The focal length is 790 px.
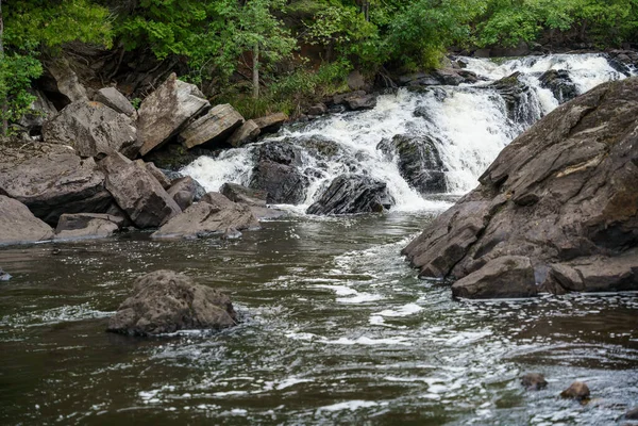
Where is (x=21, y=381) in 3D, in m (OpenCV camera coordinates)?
(-2.71, 1.54, 7.20)

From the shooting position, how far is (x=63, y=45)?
28.2 metres

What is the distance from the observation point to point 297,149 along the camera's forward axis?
24.4 metres

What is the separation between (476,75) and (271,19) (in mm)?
9905

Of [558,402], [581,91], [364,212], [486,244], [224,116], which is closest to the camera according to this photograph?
[558,402]

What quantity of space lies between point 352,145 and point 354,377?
18.5 metres

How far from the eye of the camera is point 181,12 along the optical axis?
96.2 feet

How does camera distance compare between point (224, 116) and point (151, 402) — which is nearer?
point (151, 402)

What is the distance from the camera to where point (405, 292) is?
10781 mm

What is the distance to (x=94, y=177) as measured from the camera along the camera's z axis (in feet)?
59.5

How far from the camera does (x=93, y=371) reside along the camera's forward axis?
7.45m

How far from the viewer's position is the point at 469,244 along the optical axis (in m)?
11.5

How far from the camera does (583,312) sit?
920cm

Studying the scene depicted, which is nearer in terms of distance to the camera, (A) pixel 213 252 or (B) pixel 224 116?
(A) pixel 213 252

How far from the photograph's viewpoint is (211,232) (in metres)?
17.2

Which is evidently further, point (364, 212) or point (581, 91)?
point (581, 91)

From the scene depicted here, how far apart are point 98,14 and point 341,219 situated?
11.2 meters

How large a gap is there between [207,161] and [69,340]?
1617 centimetres

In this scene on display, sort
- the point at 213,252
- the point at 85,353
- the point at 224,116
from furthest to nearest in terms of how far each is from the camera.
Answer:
1. the point at 224,116
2. the point at 213,252
3. the point at 85,353

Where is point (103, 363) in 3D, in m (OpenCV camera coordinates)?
(-2.09, 1.46, 7.67)

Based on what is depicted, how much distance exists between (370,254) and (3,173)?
8926 millimetres

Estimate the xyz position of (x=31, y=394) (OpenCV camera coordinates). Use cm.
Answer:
(-250, 158, 686)

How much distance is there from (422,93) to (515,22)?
10785 mm
